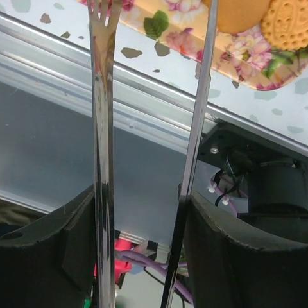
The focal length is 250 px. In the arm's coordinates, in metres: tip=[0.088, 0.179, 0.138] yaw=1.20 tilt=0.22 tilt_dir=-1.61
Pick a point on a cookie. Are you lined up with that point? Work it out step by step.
Cookie: pixel (301, 22)
Spot straight below the gripper: (140, 188)
Offset right in the picture ≈ 0.084 m
Offset up in the picture ≈ 0.049 m
Picture right, in the arm's axes = (cos(yaw), sin(yaw)) = (cos(1.20), sin(1.20)) = (0.362, 0.932)
Picture up, in the arm's axes = (-sin(yaw), cos(yaw)) = (-0.932, 0.362)
Move = offset right * picture right + offset up * picture up = 0.084 * (0.362, 0.932) + 0.049 * (-0.932, 0.362) = (-0.015, 0.096) m
New position = tip + move = (0.088, 0.179) + (-0.015, 0.096) = (0.073, 0.275) m
Distance to move = sqrt((-0.015)^2 + 0.096^2) = 0.097 m
Lined up (within 0.02 m)? 0.097 >= 0.02, so no
